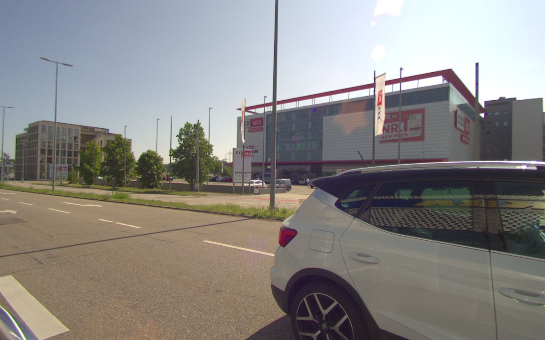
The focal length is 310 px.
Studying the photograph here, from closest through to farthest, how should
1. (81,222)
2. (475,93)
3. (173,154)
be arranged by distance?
1. (81,222)
2. (475,93)
3. (173,154)

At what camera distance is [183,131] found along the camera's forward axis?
151 feet

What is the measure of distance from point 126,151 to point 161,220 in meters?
58.9

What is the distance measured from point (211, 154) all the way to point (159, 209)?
32.1 m

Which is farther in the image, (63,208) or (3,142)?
(3,142)

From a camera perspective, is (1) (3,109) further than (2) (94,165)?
No

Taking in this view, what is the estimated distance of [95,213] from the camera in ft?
42.7

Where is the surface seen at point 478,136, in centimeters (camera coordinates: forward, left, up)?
(2200, -1417, 226)

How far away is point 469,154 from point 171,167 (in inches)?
1772

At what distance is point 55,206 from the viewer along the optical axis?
1641cm

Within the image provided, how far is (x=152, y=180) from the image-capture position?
5327cm

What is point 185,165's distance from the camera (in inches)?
1751

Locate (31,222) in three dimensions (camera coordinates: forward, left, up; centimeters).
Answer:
(1043, 815, -174)

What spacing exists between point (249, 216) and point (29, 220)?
7.73 meters

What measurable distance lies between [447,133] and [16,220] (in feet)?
276

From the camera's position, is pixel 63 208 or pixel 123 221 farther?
pixel 63 208

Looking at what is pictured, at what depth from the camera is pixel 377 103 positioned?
27.4 meters

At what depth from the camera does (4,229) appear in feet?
29.6

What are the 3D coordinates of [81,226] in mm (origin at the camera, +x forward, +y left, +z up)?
(9493, 5866, -1692)

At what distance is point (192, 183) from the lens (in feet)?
151

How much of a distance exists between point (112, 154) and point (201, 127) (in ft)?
88.6

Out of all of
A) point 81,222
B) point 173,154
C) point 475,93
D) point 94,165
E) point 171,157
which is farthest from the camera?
point 94,165

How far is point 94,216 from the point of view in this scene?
1203 centimetres
